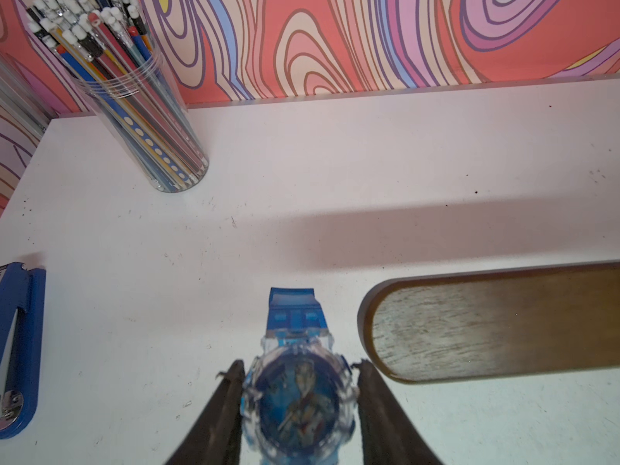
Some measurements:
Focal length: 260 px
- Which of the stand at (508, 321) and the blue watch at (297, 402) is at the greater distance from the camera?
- The stand is the more distant one.
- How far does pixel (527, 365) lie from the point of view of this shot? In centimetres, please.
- I'd estimate 12.6cm.
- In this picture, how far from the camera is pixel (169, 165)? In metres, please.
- That's 0.304m.
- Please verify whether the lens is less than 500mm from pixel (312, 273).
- Yes
